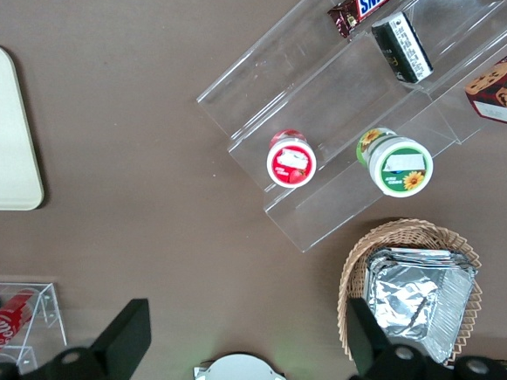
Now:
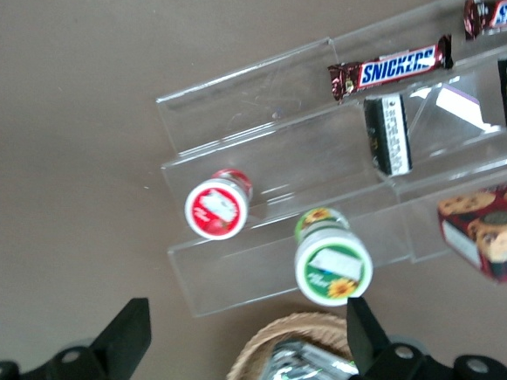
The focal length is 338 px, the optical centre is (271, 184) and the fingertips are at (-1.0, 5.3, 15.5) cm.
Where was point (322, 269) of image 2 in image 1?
[394, 171]
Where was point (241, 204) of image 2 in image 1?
[309, 151]
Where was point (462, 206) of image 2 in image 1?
[486, 81]
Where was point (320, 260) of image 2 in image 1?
[390, 165]
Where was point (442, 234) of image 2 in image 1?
[477, 111]
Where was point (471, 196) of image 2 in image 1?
[491, 71]
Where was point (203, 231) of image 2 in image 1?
[288, 183]
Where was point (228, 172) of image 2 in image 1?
[282, 133]
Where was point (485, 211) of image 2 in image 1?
out of view
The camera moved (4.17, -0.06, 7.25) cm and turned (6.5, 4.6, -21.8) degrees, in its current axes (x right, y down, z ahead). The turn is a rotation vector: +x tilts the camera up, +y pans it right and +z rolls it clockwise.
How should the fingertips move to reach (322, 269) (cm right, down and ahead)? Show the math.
In image 1: (394, 171)
Lens distortion: small
With the camera's turn undone = (394, 171) rotated by (-6.5, -4.6, 21.8) degrees = (355, 249)
Disparity in x = 355 − 322 = 33 px
Pixels from centre = 355 − 271 = 84 px
Depth = (focal length × move right − pixels from centre × move ahead) / disparity = (338 × 4.17 − 84 × 7.25) / 33 = (1409.46 − 609) / 33 = 800.46 / 33 = 24.3 cm
Right of the camera = (x − centre x) × depth / focal length = (322 − 271) × 24.3 / 338 = 3.7 cm
Down from the camera = (y − centre y) × depth / focal length = (269 − 184) × 24.3 / 338 = 6.1 cm
Offset = (right, down, depth) − fingertips = (3.7, 6.1, 24.3) − (-1.0, 5.3, 15.5) = (4.7, 0.8, 8.8) cm
Is that point where the fingertips would close? no
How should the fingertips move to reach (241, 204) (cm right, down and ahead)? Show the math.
In image 1: (309, 151)
Lens distortion: small
With the camera's turn undone = (309, 151) rotated by (-6.5, -4.6, 21.8) degrees = (285, 200)
Disparity in x = 285 − 241 = 44 px
Pixels from centre = 285 − 271 = 14 px
Depth = (focal length × move right − pixels from centre × move ahead) / disparity = (338 × 4.17 − 14 × 7.25) / 44 = (1409.46 − 101.5) / 44 = 1307.96 / 44 = 29.7 cm
Right of the camera = (x − centre x) × depth / focal length = (241 − 271) × 29.7 / 338 = -2.6 cm
Down from the camera = (y − centre y) × depth / focal length = (204 − 184) × 29.7 / 338 = 1.8 cm
Offset = (right, down, depth) − fingertips = (-2.6, 1.8, 29.7) − (-1.0, 5.3, 15.5) = (-1.6, -3.5, 14.2) cm
Is that point where the fingertips would close? no
